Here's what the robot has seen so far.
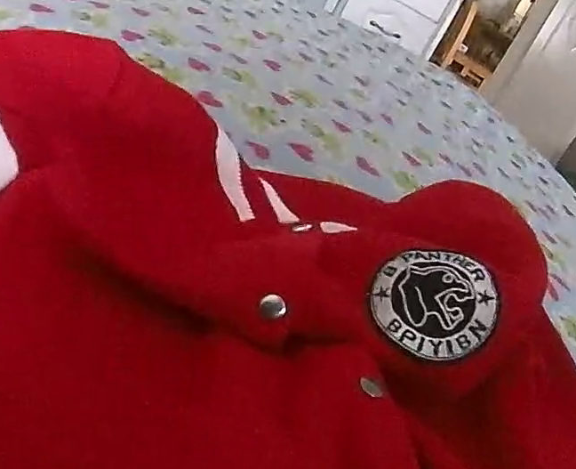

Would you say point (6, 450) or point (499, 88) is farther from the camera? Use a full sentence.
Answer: Comparing how far point (6, 450) and point (499, 88) are from the camera, the farther is point (499, 88).
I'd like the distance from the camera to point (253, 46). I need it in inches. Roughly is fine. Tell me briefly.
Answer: Point (253, 46) lies at roughly 36 inches from the camera.
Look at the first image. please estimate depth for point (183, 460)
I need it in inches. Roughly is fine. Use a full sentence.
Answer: The distance between the camera and point (183, 460) comes out to 9 inches.
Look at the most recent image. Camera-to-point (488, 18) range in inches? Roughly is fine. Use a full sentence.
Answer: From the look of it, point (488, 18) is 198 inches from the camera.
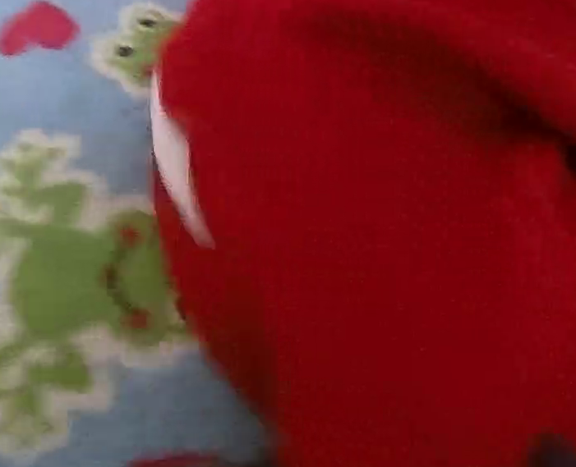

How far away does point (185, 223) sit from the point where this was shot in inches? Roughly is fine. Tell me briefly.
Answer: The range from the camera to point (185, 223) is 6 inches.
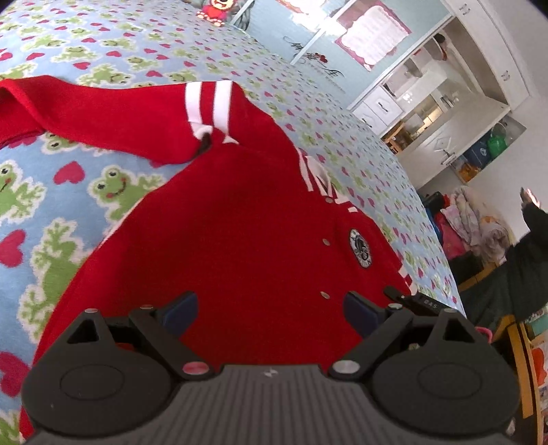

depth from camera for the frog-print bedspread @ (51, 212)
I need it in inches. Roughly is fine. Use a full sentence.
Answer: The range from the camera to the frog-print bedspread @ (51, 212) is 6 inches.
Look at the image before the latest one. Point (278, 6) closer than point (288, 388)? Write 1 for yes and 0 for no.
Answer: 0
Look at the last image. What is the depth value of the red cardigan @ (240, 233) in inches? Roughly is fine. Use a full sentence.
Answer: The red cardigan @ (240, 233) appears at a camera distance of 10 inches.
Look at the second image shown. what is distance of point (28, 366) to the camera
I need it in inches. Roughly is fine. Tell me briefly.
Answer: Point (28, 366) lies at roughly 5 inches from the camera.
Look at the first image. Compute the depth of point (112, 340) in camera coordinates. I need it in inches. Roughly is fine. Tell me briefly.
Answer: Looking through the camera, point (112, 340) is about 10 inches away.
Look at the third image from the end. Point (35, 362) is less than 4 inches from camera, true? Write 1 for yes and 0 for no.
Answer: 0
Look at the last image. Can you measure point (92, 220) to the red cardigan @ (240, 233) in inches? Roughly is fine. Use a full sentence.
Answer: The 3D distance between point (92, 220) and the red cardigan @ (240, 233) comes to 5 inches.
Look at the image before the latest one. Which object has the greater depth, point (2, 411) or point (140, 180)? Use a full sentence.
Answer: Of point (2, 411) and point (140, 180), the one with the larger depth is point (140, 180).
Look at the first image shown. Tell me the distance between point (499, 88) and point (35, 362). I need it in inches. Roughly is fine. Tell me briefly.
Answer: The Euclidean distance from point (499, 88) to point (35, 362) measures 134 inches.
